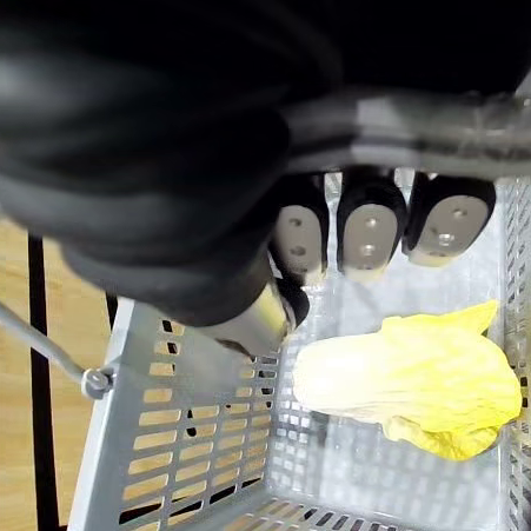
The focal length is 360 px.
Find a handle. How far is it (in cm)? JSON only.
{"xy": [495, 113], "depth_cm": 6.3}
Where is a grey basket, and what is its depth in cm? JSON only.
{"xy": [166, 469], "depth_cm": 22.3}
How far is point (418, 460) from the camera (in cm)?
29.2
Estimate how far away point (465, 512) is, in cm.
27.0
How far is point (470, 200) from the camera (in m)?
0.078
